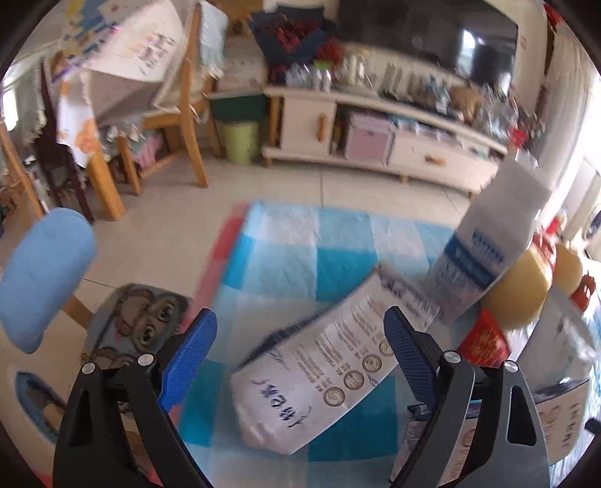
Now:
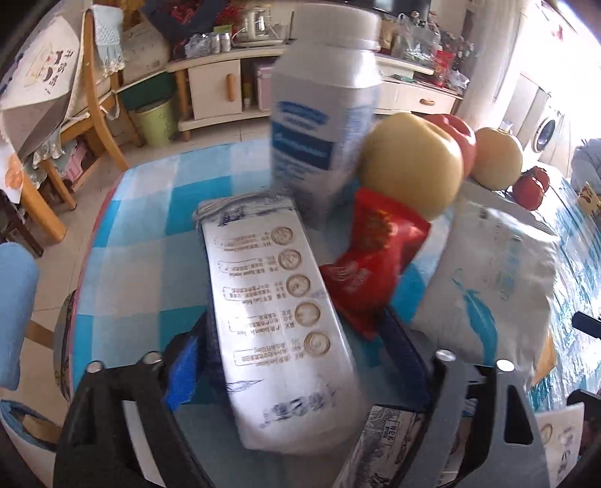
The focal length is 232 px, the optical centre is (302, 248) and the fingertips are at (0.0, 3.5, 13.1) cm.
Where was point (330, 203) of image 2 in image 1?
[464, 311]
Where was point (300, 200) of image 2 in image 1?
[446, 303]
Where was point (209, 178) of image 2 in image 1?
[356, 250]
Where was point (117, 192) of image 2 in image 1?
[246, 226]
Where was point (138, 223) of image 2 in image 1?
[280, 273]
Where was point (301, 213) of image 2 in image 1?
[442, 312]
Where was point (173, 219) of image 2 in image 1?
[323, 283]
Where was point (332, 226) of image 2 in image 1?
[455, 326]
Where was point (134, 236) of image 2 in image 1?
[275, 286]
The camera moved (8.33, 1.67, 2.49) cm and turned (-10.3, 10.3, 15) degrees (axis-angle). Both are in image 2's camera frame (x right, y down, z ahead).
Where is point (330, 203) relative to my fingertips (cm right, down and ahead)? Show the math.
Same point in image 1: (464, 311)
Lens distortion: too large to triangulate
Estimated depth ≈ 13.8 cm
Right of the camera = (x - centre x) × depth / focal length = (330 - 302) × 13.8 / 232 = 1.7 cm
Down from the camera = (y - centre y) × depth / focal length = (203 - 248) × 13.8 / 232 = -2.7 cm
Offset = (right, down, depth) - fingertips = (1.7, -2.7, 13.8) - (0.0, 3.5, 13.1) = (1.7, -6.2, 0.7) cm
Would closing now pinch that exact spot? no
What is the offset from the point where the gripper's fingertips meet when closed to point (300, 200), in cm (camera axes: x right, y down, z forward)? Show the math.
Same point in image 1: (446, 303)
Lens distortion: too large to triangulate
Estimated depth ≈ 13.7 cm
Right of the camera = (x - centre x) × depth / focal length = (300 - 302) × 13.7 / 232 = -0.1 cm
Down from the camera = (y - centre y) × depth / focal length = (200 - 248) × 13.7 / 232 = -2.8 cm
Offset = (right, down, depth) - fingertips = (-0.1, -2.8, 13.7) - (0.0, 3.5, 13.1) = (-0.1, -6.3, 0.6) cm
Would closing now pinch that exact spot? no
